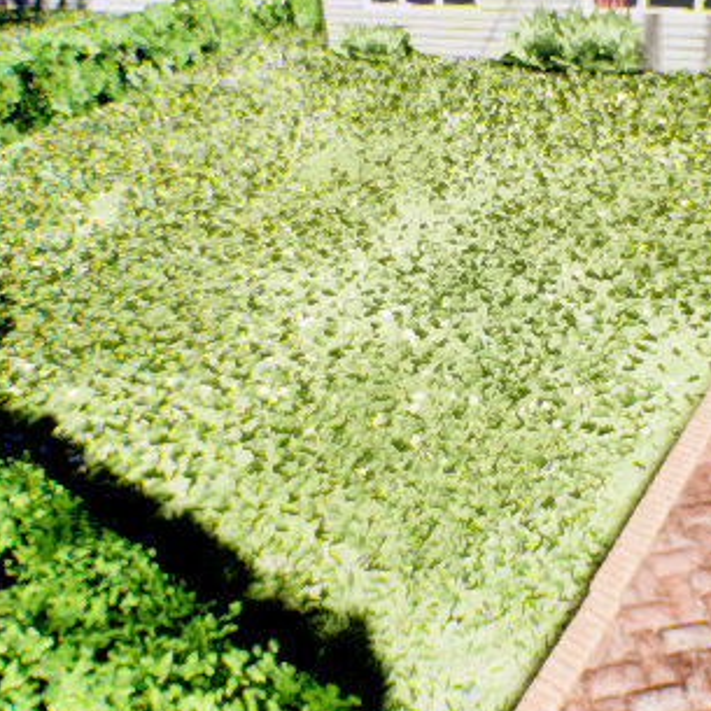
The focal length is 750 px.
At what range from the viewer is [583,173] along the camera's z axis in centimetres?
877

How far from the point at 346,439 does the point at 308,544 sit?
960 mm

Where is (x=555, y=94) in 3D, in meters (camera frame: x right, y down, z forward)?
(2.86, -3.71, 10.00)

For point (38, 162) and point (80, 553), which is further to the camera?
point (38, 162)

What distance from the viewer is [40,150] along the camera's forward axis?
14.4m

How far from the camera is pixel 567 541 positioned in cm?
499

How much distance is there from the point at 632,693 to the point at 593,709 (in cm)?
24

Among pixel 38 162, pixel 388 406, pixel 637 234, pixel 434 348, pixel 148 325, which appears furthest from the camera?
pixel 38 162

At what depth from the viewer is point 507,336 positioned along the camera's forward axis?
261 inches

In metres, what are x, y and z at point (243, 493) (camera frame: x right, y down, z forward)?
(-0.80, 1.03, 6.05)

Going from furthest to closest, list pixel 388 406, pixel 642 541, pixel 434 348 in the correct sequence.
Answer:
pixel 434 348 → pixel 388 406 → pixel 642 541

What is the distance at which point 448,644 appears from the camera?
15.3ft

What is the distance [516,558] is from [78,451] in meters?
3.90

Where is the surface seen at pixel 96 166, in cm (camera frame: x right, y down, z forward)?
(-413, -316, 1298)

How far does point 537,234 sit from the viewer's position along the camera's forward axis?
26.5 ft

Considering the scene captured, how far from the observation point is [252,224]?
32.3 ft

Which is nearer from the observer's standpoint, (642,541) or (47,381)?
(642,541)

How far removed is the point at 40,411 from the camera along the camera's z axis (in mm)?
7601

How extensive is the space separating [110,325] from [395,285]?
3.11 meters

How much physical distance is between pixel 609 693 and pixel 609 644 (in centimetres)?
29

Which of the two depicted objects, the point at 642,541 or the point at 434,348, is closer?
the point at 642,541

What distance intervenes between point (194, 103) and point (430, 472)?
11600 millimetres

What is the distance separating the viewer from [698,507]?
4.81 m
